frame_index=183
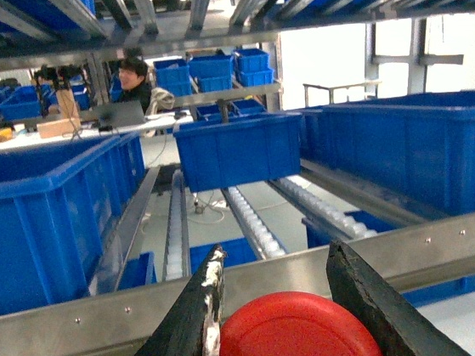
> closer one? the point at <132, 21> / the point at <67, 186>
point at <67, 186>
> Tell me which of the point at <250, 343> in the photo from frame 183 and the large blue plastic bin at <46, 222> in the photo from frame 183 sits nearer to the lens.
point at <250, 343> in the photo from frame 183
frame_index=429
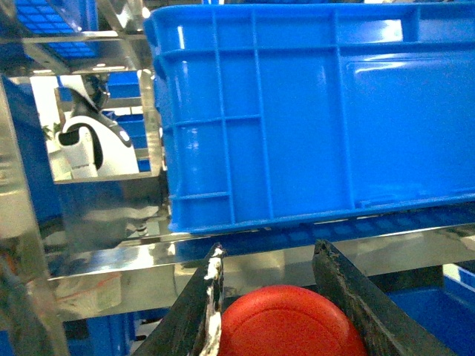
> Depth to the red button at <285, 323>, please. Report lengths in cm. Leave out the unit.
7.0
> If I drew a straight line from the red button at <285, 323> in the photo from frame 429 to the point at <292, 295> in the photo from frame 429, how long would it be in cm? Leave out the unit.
0.6
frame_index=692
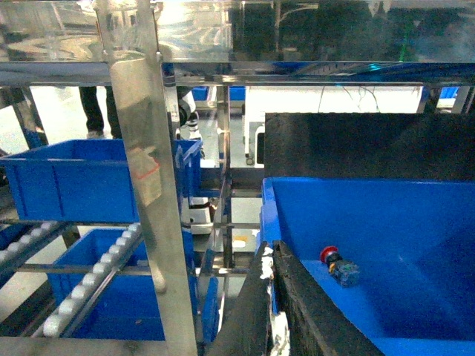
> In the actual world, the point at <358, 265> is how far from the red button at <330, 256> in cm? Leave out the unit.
6.4
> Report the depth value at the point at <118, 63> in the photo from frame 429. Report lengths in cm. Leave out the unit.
82.4
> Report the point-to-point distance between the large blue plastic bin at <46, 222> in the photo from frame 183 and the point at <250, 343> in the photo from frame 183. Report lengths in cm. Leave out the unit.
38.5
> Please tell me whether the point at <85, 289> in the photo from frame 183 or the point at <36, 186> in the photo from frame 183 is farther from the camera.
point at <85, 289> in the photo from frame 183
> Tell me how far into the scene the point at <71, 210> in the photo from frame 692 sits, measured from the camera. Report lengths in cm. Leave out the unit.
75.4
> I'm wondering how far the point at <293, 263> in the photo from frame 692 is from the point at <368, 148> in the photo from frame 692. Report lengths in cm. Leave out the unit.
48.3
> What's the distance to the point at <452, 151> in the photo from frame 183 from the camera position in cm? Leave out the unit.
51.4
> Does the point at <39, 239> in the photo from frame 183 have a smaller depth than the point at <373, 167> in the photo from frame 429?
no
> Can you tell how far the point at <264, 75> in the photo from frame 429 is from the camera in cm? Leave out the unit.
21.6
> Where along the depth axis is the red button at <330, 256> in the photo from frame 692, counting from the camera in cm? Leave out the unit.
54.2
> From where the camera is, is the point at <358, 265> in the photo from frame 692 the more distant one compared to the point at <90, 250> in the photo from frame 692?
no
